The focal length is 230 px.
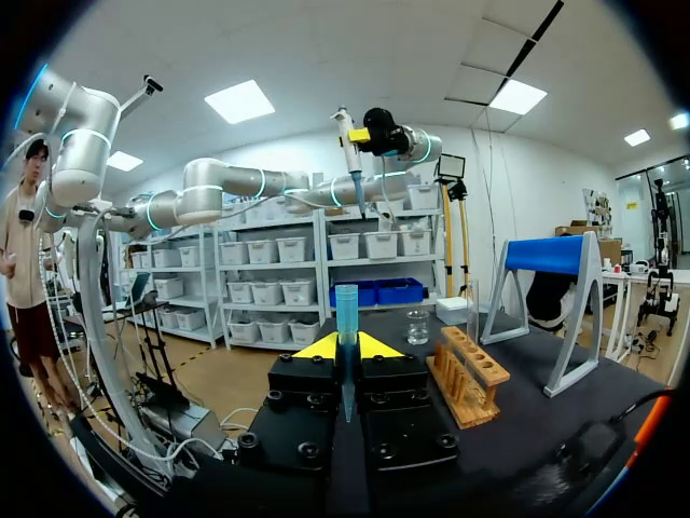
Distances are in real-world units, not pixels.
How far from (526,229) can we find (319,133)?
120.82 inches

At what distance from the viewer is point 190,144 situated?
2334 millimetres

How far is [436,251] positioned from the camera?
2.37 m

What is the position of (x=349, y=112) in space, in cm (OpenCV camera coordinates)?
(0.6, -161.8, 230.6)

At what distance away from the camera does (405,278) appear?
2490 millimetres

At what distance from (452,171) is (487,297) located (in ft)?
5.44

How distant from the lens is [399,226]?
2077mm

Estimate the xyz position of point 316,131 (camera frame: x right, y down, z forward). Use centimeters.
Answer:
(-42.7, -156.4, 264.7)

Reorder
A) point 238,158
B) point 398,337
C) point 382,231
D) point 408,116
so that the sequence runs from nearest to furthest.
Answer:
point 398,337
point 382,231
point 408,116
point 238,158

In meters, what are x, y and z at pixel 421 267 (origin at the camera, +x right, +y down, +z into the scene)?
(0.829, 0.178, 2.543)

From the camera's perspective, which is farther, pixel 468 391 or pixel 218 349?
pixel 218 349

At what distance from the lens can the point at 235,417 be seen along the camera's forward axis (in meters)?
1.06

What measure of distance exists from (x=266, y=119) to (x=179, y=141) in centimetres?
134.9

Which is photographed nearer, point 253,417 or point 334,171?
point 253,417

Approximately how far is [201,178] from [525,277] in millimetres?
3063

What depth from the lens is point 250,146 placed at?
2.72 m

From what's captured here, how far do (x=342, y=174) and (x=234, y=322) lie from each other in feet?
7.22

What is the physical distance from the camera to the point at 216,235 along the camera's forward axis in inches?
86.39

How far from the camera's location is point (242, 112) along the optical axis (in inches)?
76.86

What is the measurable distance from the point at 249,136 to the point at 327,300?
232.3 centimetres

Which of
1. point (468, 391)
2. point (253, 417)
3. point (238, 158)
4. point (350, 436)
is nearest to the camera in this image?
point (350, 436)

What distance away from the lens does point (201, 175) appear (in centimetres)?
50.2

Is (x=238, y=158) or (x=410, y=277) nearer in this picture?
(x=410, y=277)
